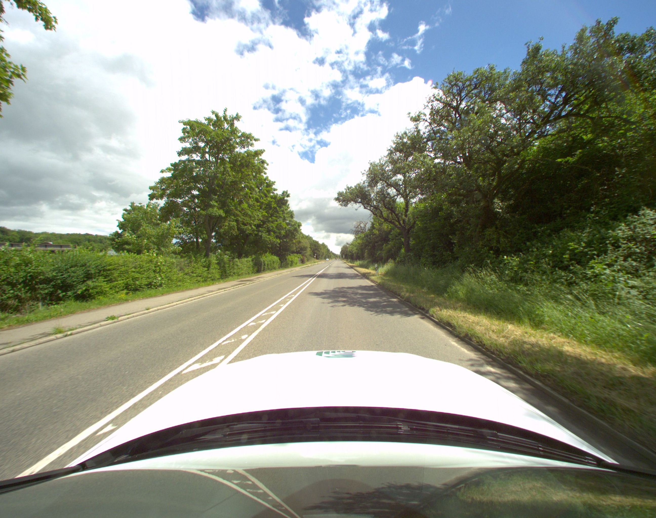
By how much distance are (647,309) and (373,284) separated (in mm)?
10444

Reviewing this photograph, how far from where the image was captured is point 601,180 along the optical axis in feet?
32.1

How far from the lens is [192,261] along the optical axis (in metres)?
17.6

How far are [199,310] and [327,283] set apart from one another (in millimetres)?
8257

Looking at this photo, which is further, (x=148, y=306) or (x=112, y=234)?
(x=112, y=234)

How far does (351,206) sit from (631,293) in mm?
20834

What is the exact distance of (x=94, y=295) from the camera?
10177 mm

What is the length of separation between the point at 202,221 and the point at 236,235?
15.3 feet

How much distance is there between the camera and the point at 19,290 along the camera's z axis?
7799 millimetres

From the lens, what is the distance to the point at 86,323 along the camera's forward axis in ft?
22.1

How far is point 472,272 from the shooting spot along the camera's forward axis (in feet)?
36.5

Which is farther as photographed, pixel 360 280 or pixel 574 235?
pixel 360 280

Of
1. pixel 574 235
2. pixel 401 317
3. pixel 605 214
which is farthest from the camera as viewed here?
pixel 605 214

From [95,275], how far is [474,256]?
16.4 m

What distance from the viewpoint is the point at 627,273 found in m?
6.16

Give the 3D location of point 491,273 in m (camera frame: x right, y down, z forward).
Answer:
(6.28, 0.63, 9.70)

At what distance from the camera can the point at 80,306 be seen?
8.68 metres

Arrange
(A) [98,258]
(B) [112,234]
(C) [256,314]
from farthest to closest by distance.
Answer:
1. (B) [112,234]
2. (A) [98,258]
3. (C) [256,314]

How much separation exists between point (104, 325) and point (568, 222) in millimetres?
15806

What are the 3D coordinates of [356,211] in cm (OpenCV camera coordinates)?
(241, -460, 2456)

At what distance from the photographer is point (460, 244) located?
1270 cm

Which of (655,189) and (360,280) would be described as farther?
(360,280)

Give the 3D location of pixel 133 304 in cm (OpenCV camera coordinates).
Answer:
(-777, 181, 957)
